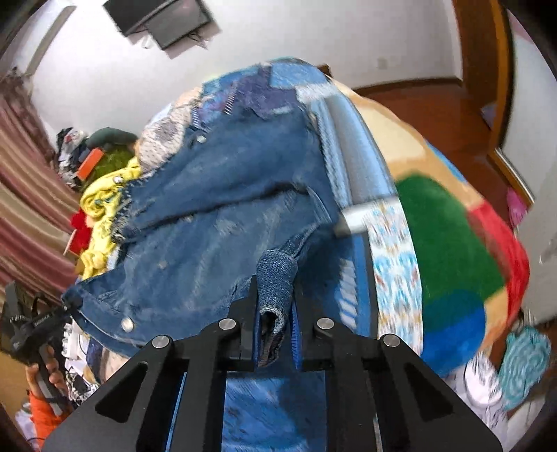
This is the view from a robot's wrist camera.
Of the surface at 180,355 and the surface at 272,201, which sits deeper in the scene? The surface at 272,201 is more distant.
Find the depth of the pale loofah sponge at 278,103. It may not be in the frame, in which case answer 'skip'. skip
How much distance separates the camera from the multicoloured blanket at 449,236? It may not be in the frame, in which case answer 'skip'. That's 0.159 meters.
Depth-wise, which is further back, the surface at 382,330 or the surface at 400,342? The surface at 382,330 sits farther back.
